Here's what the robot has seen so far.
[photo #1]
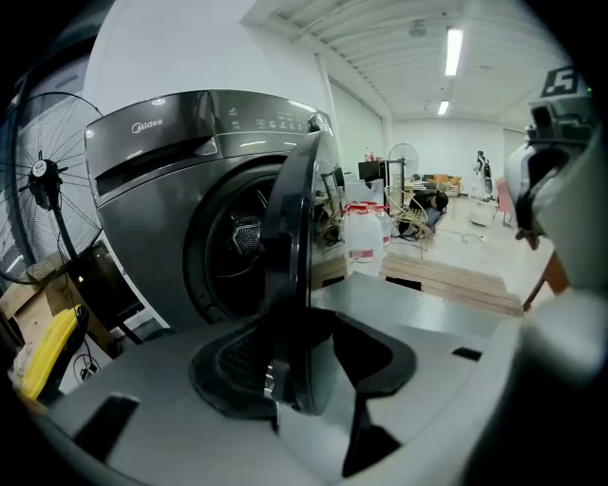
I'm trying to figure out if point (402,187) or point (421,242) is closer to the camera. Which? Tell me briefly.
It's point (421,242).
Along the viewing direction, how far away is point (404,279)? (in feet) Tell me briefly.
Estimated at 3.0ft.
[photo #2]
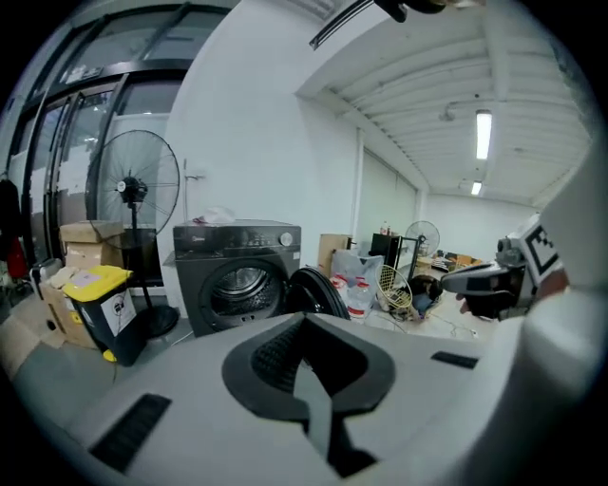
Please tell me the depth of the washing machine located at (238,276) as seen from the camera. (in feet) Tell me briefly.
The washing machine located at (238,276) sits about 3.6ft away.
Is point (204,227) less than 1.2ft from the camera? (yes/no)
no
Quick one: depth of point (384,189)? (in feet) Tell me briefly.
Approximately 9.1ft.
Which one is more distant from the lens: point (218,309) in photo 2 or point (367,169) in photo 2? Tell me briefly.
Point (367,169) in photo 2 is further.
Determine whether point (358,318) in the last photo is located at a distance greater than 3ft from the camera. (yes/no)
yes
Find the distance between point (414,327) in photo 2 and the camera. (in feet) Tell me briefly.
Somewhere near 4.8ft.
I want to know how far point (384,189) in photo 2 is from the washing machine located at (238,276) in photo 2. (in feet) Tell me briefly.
approx 10.5ft
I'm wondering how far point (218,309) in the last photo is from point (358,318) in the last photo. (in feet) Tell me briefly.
My estimate is 4.4ft.
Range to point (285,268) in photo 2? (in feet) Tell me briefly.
Somewhere near 2.5ft.
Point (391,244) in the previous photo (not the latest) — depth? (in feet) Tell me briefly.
I'd estimate 5.7ft.
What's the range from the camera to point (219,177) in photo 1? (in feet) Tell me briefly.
I'd say 0.7ft.
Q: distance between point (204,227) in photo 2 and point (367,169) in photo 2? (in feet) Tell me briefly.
I get 9.1ft.
